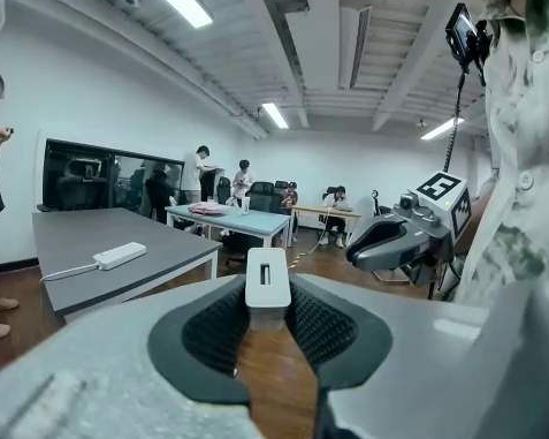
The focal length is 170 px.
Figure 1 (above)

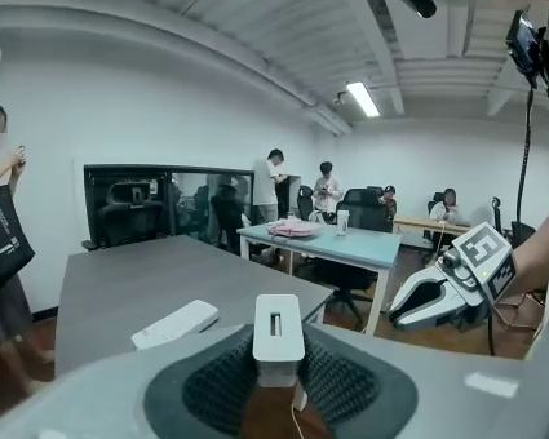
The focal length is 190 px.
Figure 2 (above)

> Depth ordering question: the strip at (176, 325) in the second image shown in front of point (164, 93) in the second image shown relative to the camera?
Yes.
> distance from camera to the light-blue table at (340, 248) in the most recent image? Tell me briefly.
The camera is 3.6 feet from the light-blue table at (340, 248) in the most recent image.
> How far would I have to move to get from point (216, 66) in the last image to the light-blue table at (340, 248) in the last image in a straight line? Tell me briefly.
Looks like 6.1 feet.
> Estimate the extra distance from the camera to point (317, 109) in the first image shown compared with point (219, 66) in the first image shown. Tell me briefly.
Close to 4.0 feet.
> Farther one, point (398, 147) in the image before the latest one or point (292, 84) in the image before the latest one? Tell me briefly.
Probably point (398, 147) in the image before the latest one.
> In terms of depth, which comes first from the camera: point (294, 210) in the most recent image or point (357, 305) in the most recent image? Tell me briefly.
Point (357, 305) in the most recent image is the nearer one.
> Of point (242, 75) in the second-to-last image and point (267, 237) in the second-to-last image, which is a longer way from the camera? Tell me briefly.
The more distant is point (242, 75) in the second-to-last image.
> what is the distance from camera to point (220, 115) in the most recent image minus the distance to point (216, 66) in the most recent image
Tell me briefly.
It's 2.3 feet deeper.
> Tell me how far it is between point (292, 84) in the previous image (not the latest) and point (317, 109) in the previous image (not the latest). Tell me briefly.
Just about 4.7 feet.
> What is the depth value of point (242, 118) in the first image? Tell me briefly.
Point (242, 118) in the first image sits about 9.0 feet away.
